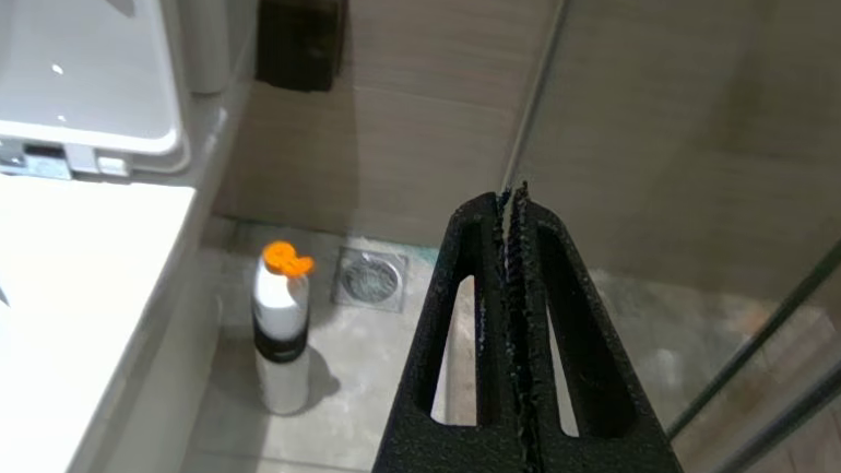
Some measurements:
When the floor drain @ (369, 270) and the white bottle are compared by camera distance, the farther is the floor drain.
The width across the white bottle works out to 54 mm.
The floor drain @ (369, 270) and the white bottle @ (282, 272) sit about 344 mm from each other.
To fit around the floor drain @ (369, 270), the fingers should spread 93 mm.
